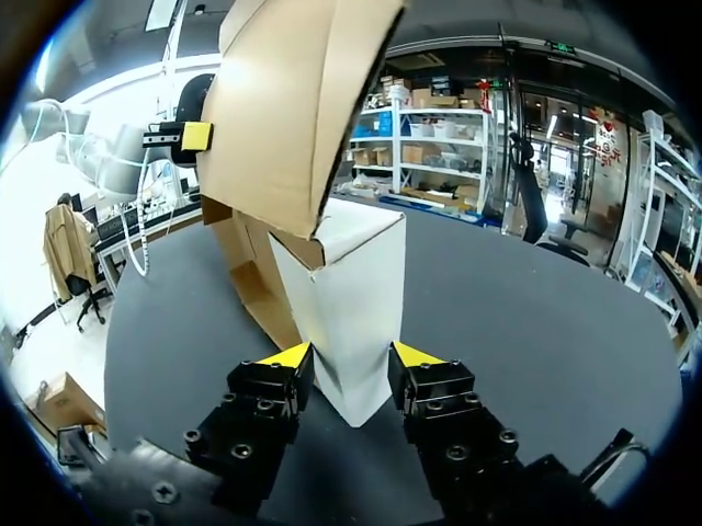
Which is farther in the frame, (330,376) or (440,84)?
(440,84)

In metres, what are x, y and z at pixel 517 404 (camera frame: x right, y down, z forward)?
(0.130, 0.112, 0.122)

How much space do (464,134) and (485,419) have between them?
2797 millimetres

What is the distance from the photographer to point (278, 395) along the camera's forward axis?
0.069 m

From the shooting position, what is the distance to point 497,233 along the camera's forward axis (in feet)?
1.435

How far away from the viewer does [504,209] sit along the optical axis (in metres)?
2.036

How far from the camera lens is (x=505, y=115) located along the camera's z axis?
4.934 feet

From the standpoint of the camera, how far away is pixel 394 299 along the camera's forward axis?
0.094 metres

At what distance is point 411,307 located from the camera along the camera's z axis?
0.803 ft

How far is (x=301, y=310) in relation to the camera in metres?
0.095

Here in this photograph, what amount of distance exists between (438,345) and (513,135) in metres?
1.385

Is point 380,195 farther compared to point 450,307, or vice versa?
point 380,195

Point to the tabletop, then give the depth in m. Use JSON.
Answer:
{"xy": [525, 318], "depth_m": 0.207}

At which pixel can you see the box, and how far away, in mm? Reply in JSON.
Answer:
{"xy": [348, 275], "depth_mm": 72}

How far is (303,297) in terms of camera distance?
0.277ft

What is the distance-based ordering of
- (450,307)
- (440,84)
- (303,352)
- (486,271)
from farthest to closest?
(440,84) → (486,271) → (450,307) → (303,352)

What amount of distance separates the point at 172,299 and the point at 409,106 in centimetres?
296.7

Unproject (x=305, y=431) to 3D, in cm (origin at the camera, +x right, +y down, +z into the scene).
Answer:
(-3.3, 11.7, 12.7)

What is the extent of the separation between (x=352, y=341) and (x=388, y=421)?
95mm
